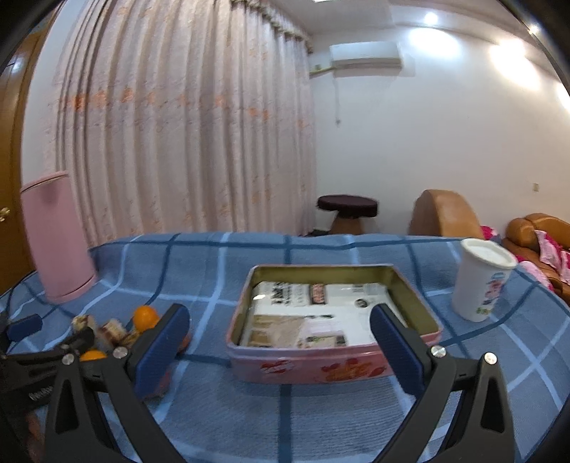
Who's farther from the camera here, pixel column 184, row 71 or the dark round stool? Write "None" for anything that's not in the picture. dark round stool
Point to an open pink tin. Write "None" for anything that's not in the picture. column 303, row 363
